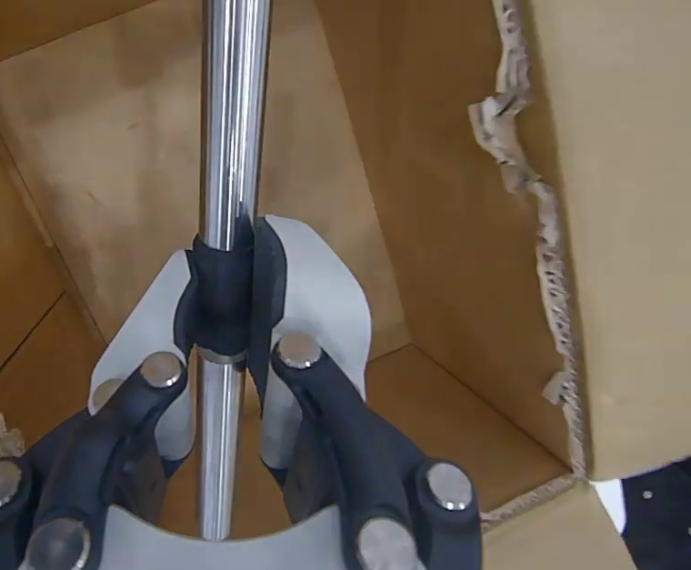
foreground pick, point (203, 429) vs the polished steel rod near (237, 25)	The polished steel rod near (237, 25).
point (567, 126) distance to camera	0.17 m.
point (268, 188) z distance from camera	0.29 m.
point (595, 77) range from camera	0.17 m.
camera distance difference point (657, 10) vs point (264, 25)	0.07 m.
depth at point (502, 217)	0.20 m.
